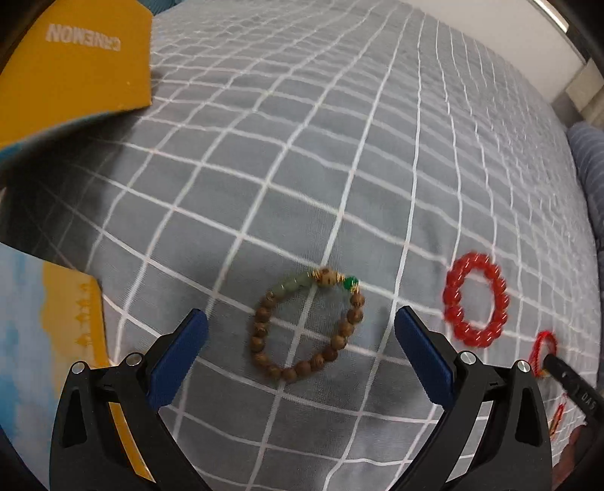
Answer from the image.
Let me know the depth of the surface at column 324, row 192.
[A] 1.8 inches
[B] 3.9 inches
[C] 5.7 inches
[D] 2.7 inches

[C] 5.7 inches

What's the 3D distance the surface at column 363, row 402 to the surface at column 298, row 226?
[A] 4.3 inches
[B] 2.0 inches

[A] 4.3 inches

What's the z-distance of the surface at column 238, row 146 from the camera?
[A] 25.6 inches
[B] 9.7 inches
[C] 6.0 inches
[D] 15.7 inches

[C] 6.0 inches

Tell me which of the surface at column 319, row 385 and the surface at column 298, row 226 sits nearer to the lens.
[A] the surface at column 319, row 385
[B] the surface at column 298, row 226

[A] the surface at column 319, row 385

is the surface at column 337, row 363 closer than 6 inches to the camera
[A] Yes
[B] No

[A] Yes

The surface at column 389, row 309 is how far from the surface at column 337, row 363?
[A] 1.1 inches
[B] 1.7 inches

[B] 1.7 inches

